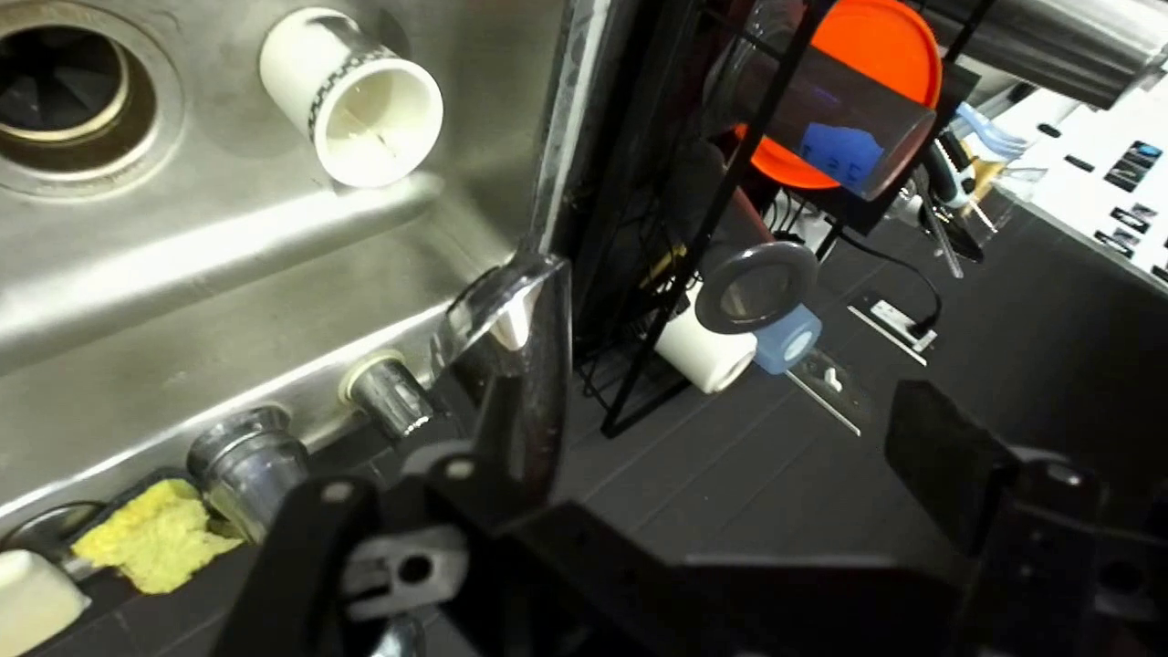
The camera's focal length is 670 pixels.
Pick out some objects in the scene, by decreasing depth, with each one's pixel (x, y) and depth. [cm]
- power outlet: [889, 321], 84.6 cm
- white paper roll: [712, 361], 59.9 cm
- black dish rack: [632, 274], 57.9 cm
- metal sink: [204, 278], 45.4 cm
- white ceramic mug: [370, 115], 40.8 cm
- yellow sponge: [161, 537], 39.6 cm
- chrome faucet: [500, 354], 20.3 cm

